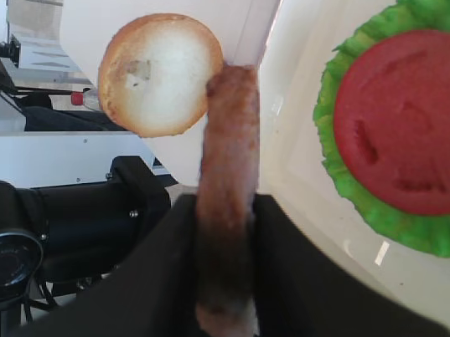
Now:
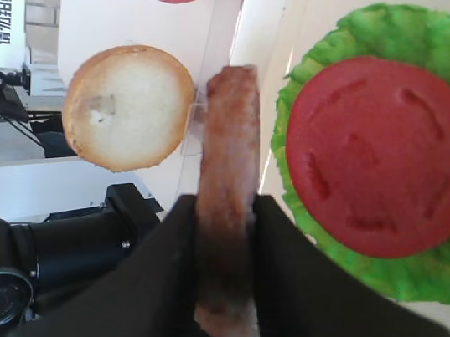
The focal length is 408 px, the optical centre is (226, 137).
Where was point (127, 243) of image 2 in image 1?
[135, 213]
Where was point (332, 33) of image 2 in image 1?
[389, 9]
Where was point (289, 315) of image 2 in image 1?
on the gripper
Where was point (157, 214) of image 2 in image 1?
[167, 188]
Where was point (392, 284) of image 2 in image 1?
[432, 242]
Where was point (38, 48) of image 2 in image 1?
[18, 24]
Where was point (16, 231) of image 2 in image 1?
[24, 194]
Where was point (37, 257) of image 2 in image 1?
[47, 221]
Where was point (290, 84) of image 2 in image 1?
[338, 57]
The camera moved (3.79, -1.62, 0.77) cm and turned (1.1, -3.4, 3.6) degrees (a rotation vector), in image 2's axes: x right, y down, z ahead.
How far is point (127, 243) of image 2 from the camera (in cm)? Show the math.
Match in image 1: (135, 213)
Lens distortion: small
With the camera's turn undone = (135, 213) rotated by (-1.1, 3.4, -3.6) degrees = (165, 225)
Parallax in x = 165 - 127 = 38 px
Pixels from centre = 165 - 226 = -61 px
Depth = (focal length · move right - pixels from centre · move ahead) / parallax = (408 · 3.79 - (-61) · 0.77) / 38 = (1546.32 - (-46.97)) / 38 = 1593.29 / 38 = 41.9 cm
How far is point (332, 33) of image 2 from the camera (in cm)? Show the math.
Match in image 1: (389, 9)
Lens distortion: small
With the camera's turn undone = (389, 9) rotated by (-1.1, 3.4, -3.6) degrees = (408, 4)
Parallax in x = 408 - 332 = 76 px
Pixels from centre = 408 - 226 = 182 px
Depth = (focal length · move right - pixels from centre · move ahead) / parallax = (408 · 3.79 - 182 · 0.77) / 76 = (1546.32 - 140.14) / 76 = 1406.18 / 76 = 18.5 cm
